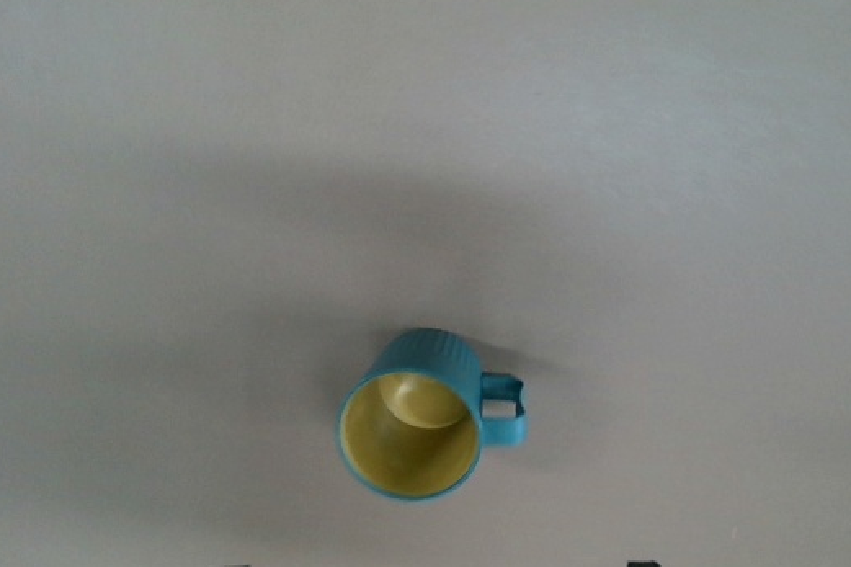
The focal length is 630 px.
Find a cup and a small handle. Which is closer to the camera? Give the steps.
Cup: pixel (415, 430), depth ≈ 44.7 cm
Small handle: pixel (505, 432), depth ≈ 37.0 cm
Depths: 37.0 < 44.7
Answer: small handle
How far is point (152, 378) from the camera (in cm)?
45.7
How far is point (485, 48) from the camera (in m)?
0.38
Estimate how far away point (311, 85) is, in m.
0.39
